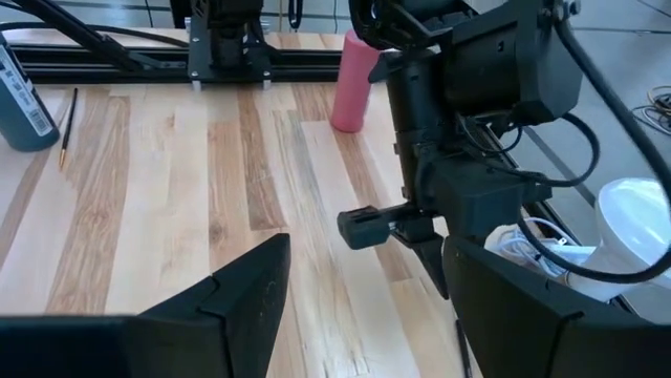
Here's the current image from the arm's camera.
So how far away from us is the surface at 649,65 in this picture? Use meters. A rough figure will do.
3.22 meters.

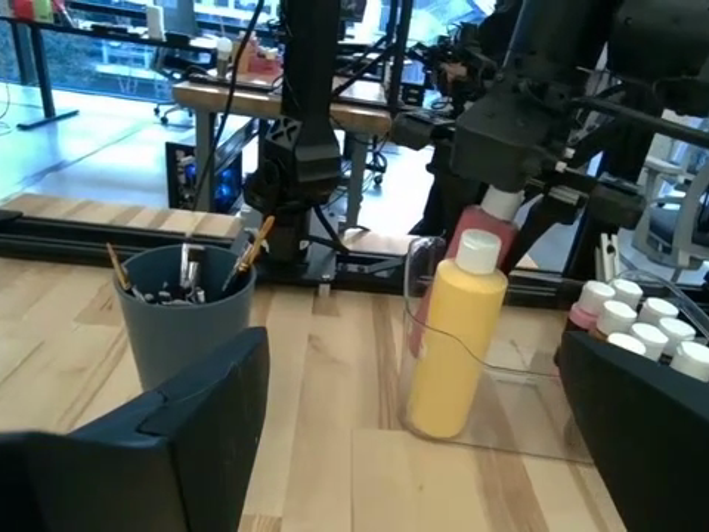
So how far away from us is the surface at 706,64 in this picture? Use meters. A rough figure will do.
0.23 meters.

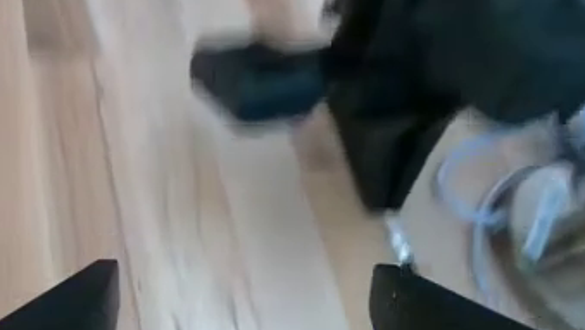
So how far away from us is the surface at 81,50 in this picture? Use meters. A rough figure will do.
0.29 meters.

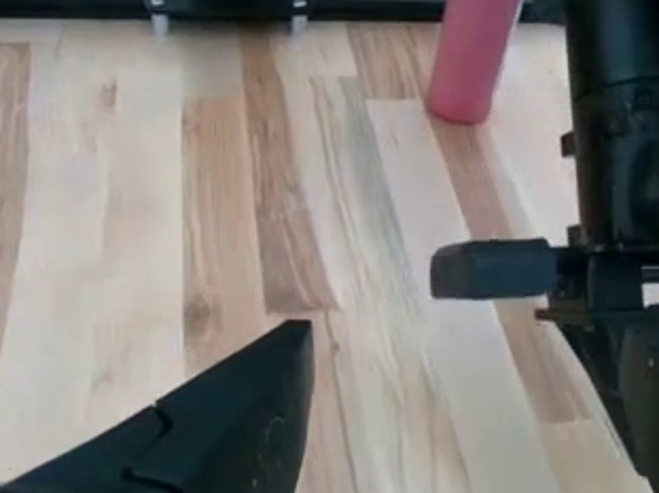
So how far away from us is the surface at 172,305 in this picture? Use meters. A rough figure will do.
0.39 meters.

